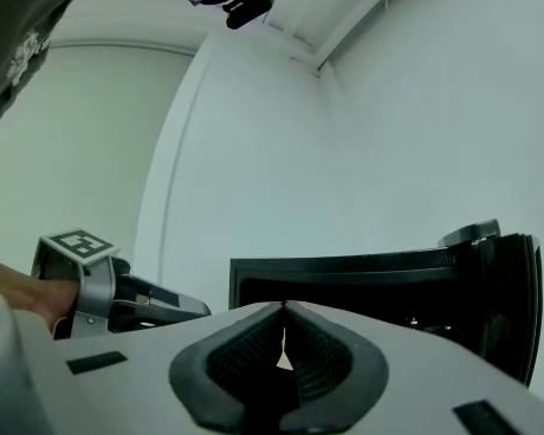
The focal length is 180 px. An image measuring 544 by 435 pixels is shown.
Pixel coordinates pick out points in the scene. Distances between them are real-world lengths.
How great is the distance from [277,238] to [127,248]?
0.722 metres

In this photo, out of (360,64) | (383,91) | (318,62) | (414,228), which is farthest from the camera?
(318,62)

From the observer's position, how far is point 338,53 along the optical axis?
3.800 feet

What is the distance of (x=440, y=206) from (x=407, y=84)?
0.697 m

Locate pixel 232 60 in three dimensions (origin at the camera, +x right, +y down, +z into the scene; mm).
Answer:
(-288, -1052, 976)

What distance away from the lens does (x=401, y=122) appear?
29.36 inches

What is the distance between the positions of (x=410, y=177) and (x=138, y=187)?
135.3 cm

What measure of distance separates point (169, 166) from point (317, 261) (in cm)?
72.7

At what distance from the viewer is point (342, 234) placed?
0.986 m

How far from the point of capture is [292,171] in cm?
94.8

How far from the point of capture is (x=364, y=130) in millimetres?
960

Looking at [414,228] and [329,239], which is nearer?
[414,228]

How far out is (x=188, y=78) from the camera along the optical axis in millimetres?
814

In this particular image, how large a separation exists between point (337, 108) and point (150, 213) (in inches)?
51.85

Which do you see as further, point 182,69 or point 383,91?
point 182,69

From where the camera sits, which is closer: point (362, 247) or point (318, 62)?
point (362, 247)

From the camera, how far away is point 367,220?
92.0cm

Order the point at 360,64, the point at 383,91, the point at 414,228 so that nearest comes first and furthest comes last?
1. the point at 414,228
2. the point at 383,91
3. the point at 360,64

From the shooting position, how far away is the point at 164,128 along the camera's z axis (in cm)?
71.5

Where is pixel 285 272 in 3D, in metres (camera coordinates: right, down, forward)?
(0.019, 0.081, 0.258)

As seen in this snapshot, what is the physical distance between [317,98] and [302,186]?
2.734 ft

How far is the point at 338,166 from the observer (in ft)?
3.596

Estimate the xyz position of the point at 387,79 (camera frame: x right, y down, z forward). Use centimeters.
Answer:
(68.5, -84.2, 79.8)
